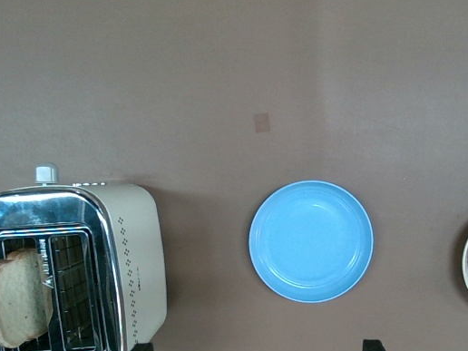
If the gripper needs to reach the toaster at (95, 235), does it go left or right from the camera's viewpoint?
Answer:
left
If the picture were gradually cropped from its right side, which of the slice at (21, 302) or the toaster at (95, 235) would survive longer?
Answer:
the slice
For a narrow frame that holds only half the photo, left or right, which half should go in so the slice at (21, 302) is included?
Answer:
left
